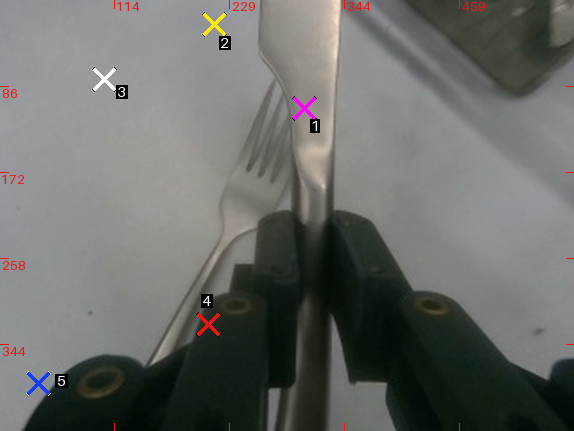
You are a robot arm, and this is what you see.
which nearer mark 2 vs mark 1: mark 1
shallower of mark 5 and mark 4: mark 4
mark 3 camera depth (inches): 7.2
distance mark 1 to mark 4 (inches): 2.0
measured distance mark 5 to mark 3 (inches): 5.4
